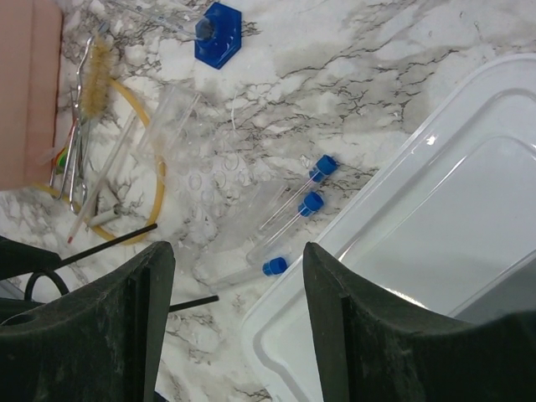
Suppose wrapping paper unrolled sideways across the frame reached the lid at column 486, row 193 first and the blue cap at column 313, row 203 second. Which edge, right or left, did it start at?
Right.
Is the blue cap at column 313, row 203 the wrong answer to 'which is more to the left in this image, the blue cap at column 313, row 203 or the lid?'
No.
